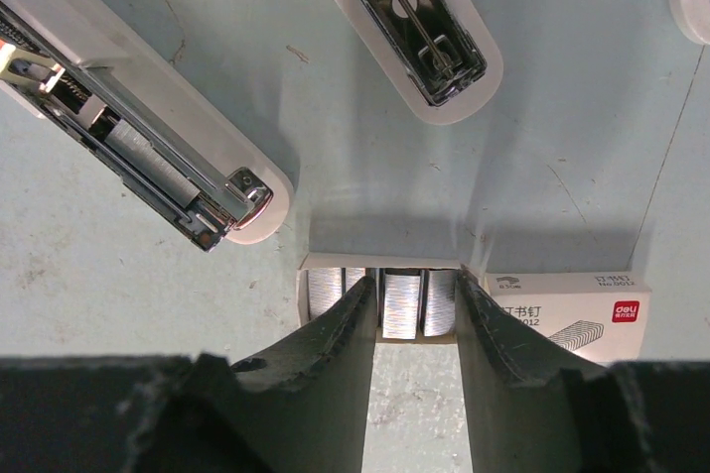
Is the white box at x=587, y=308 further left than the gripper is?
No.
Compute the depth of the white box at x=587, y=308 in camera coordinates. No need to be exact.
14 centimetres.
